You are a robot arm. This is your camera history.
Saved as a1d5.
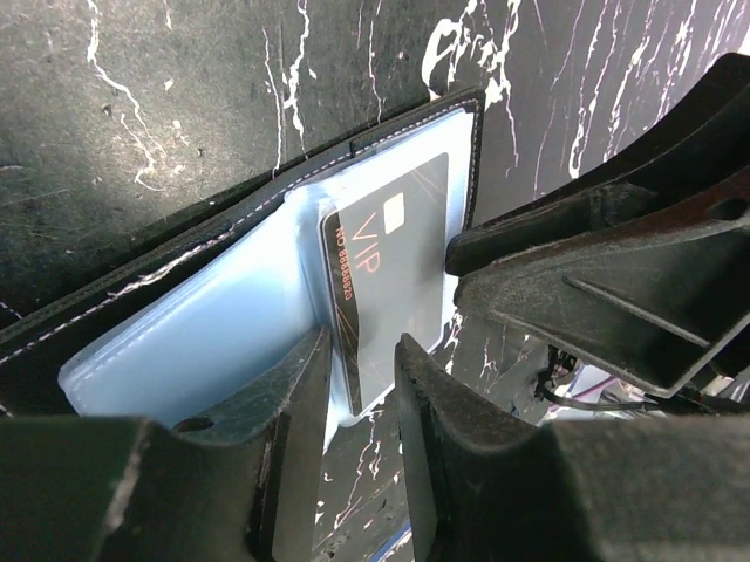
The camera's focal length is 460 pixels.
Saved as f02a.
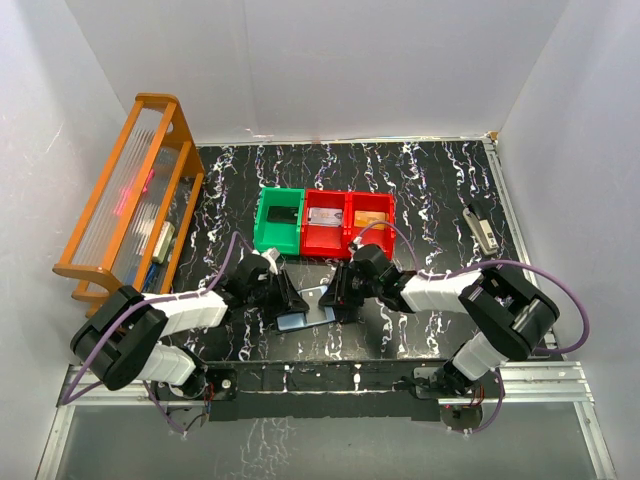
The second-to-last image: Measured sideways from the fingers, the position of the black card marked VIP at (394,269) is 0.011 m to the right.
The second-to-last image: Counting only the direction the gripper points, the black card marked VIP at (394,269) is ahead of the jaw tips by 0.020 m.
